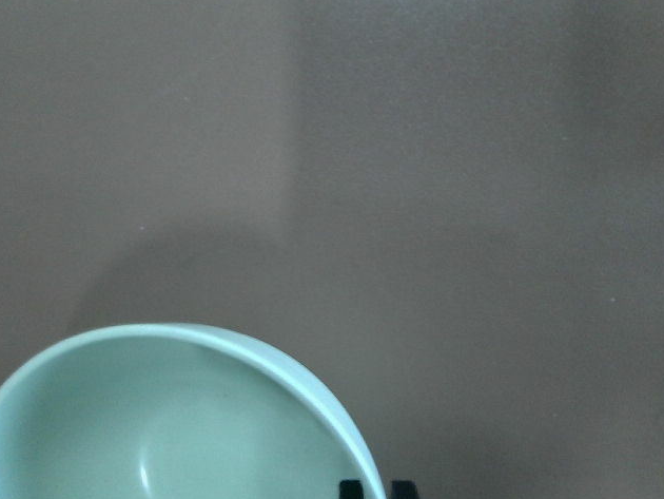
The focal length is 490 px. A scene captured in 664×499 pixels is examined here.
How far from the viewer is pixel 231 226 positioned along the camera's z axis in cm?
18.7

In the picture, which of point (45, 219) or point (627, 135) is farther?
point (45, 219)

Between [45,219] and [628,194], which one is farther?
[45,219]

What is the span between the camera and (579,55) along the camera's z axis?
165mm

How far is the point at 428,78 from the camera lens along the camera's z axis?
17.3 centimetres

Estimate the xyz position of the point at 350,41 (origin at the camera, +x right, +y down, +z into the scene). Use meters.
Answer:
(0.007, -0.075, 0.175)

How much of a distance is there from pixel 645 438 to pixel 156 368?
0.179 metres

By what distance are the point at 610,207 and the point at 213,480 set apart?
0.178 m

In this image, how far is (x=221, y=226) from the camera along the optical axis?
188 mm

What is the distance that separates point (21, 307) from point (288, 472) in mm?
129

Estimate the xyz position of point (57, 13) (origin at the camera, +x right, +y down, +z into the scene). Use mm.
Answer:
(-108, -93, 190)

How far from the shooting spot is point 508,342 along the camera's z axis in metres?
0.176

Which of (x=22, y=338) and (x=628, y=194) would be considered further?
(x=22, y=338)

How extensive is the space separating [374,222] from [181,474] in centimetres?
12.4

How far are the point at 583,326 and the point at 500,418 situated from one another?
4.5 centimetres

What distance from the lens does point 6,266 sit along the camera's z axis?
202 mm

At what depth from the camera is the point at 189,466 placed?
0.190m

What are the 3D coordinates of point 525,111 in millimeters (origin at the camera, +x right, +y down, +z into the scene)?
(67, -48, 169)

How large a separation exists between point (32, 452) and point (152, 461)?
0.139 feet

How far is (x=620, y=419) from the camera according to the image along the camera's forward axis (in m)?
0.173

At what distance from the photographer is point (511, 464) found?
180mm
